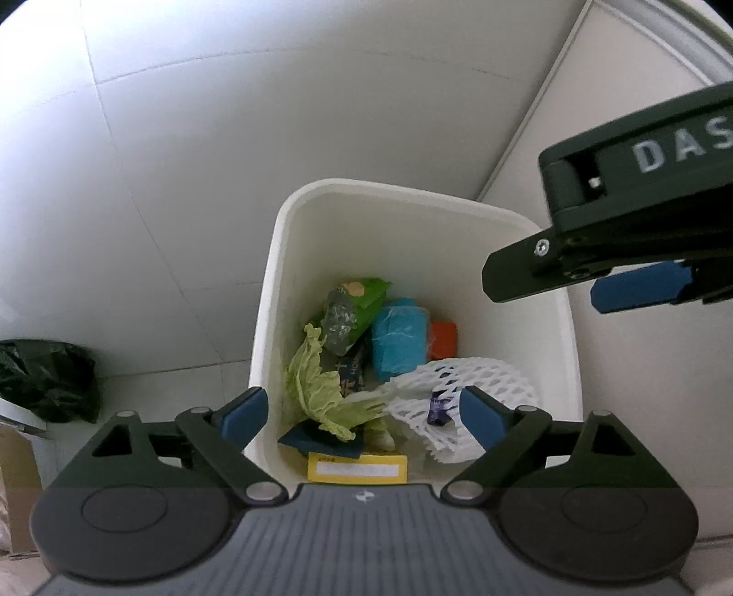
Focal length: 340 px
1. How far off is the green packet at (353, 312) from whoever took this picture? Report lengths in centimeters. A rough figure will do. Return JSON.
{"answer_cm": 30}
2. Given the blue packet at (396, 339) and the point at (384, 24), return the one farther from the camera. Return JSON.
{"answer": "blue packet at (396, 339)"}
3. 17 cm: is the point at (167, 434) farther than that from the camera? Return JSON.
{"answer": false}
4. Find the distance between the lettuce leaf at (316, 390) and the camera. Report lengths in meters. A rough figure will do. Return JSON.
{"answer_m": 0.21}
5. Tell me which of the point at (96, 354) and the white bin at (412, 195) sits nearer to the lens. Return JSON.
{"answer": "white bin at (412, 195)"}
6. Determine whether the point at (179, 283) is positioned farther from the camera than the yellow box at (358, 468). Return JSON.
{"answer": true}
